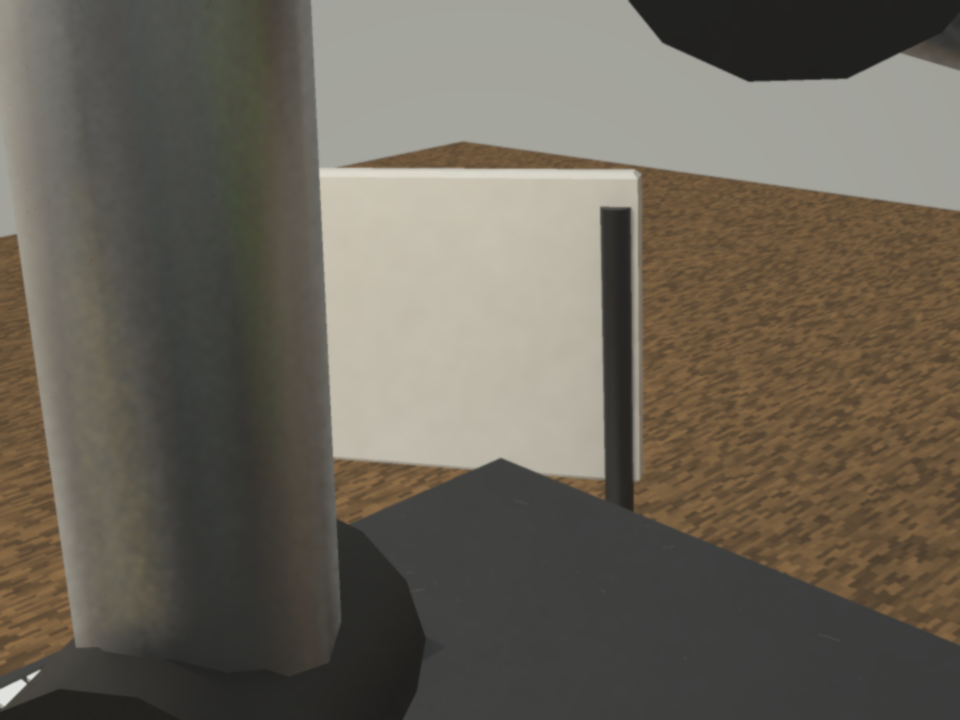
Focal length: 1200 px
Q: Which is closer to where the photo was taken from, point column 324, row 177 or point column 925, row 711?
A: Of point column 324, row 177 and point column 925, row 711, the shallower in depth is point column 925, row 711.
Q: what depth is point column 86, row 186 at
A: The distance between the lens and point column 86, row 186 is 9.4 inches.
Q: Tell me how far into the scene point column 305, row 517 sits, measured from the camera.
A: Looking through the camera, point column 305, row 517 is about 11.1 inches away.
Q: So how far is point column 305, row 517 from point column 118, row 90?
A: The vector from point column 305, row 517 to point column 118, row 90 has a length of 4.2 inches.
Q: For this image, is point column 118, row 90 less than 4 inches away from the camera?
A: no
